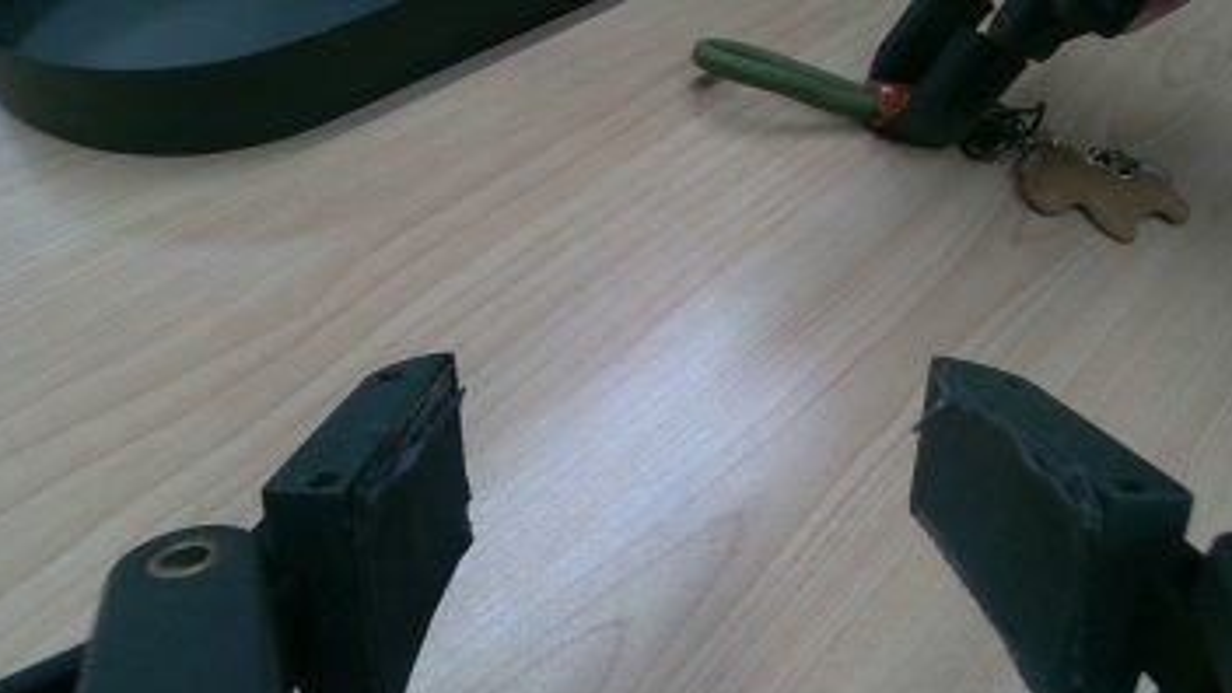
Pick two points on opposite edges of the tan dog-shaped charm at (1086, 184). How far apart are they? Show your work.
Real size ≈ 5.6 cm
Edge pixels: (1025, 161), (1182, 221)
Apparent size = √((1182 - 1025)² + (221 - 161)²) = 168 px
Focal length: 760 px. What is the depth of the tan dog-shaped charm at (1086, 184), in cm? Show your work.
Depth = focal length · real size / apparent size = 760 · 5.6 / 168 = 25.3 cm
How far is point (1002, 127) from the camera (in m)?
0.263
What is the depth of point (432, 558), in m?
0.095
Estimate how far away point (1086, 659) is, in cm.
7.9
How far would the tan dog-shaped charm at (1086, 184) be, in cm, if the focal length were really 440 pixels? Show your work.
Depth = focal length · real size / apparent size = 440 · 5.6 / 168 = 14.7 cm
